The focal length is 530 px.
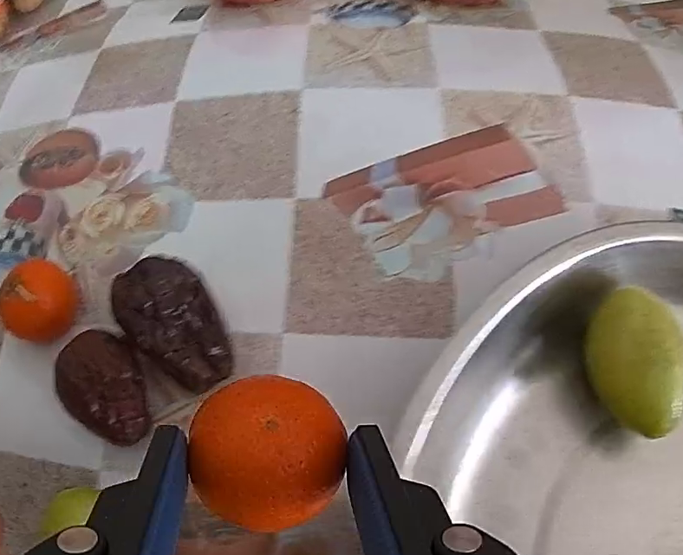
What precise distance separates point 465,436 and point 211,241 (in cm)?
13.1

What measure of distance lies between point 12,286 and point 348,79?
185 mm

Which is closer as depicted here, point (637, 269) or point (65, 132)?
point (637, 269)

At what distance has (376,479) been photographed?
98mm

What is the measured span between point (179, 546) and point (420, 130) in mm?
202

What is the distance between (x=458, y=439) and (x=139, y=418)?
112 millimetres

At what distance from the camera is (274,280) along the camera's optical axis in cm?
21.5

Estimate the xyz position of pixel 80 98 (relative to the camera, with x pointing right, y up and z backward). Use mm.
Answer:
(-149, 108, -273)

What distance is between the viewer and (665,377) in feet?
0.503

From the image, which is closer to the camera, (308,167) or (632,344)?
(632,344)

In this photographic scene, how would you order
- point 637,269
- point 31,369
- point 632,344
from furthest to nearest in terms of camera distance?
point 31,369, point 637,269, point 632,344

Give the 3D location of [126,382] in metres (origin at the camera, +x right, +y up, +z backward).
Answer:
(-0.076, -0.037, -0.175)

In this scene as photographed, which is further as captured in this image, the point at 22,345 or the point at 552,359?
the point at 22,345

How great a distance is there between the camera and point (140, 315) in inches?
7.08

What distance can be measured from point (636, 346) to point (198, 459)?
0.462ft

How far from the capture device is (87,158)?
0.827 feet

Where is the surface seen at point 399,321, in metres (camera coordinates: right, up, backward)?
(0.022, -0.017, -0.204)

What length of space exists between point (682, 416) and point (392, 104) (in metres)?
0.189

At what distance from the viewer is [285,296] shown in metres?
0.211

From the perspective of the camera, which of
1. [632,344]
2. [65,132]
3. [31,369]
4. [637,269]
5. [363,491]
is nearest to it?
[363,491]

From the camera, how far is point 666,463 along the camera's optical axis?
170 millimetres

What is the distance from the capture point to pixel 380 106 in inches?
9.67

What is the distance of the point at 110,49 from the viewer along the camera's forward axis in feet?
0.956
